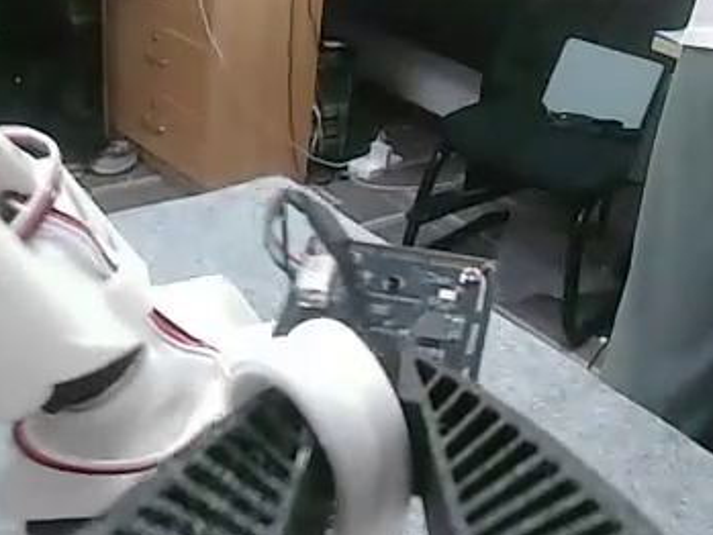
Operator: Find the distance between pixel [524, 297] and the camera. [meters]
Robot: That's 1.978 m.
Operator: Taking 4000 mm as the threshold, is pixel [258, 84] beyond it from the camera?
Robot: nope
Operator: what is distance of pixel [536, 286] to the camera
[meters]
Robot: Its depth is about 2.018 m.
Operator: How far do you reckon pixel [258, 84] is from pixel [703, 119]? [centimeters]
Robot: About 141.8 cm, straight-line.
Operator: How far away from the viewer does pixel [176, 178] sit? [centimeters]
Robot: Somewhere near 223.0 cm.
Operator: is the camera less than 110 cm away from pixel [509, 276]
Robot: nope
